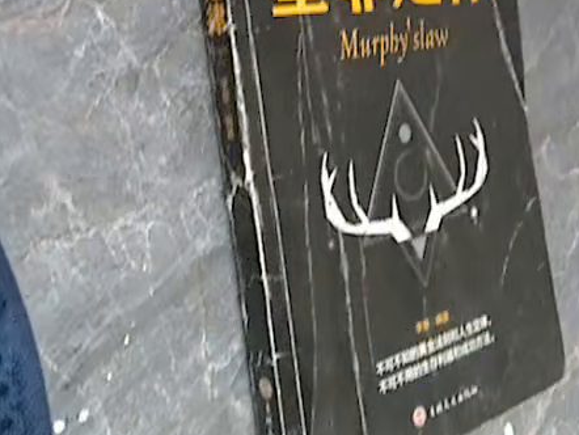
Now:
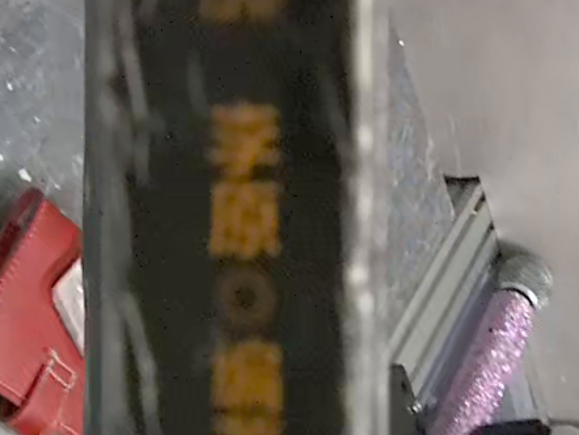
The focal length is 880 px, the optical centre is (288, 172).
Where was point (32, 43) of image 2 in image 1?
out of view
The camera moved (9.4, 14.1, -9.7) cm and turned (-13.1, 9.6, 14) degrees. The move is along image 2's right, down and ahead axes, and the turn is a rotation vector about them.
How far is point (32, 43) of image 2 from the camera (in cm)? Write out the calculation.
Same point in image 1: out of view, so can't triangulate
Estimated depth: about 40.4 cm
